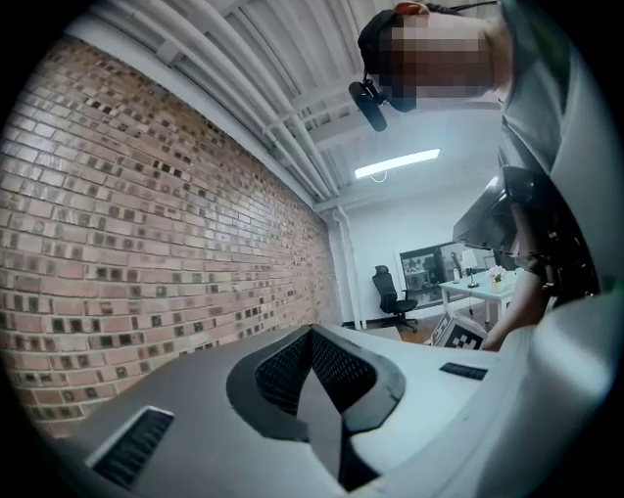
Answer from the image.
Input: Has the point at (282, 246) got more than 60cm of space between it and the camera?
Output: yes
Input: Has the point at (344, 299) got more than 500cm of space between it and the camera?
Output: no
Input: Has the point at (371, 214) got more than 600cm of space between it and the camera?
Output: no
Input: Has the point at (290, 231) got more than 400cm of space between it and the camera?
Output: no
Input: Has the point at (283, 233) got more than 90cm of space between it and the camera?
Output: yes
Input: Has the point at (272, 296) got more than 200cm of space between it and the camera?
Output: no
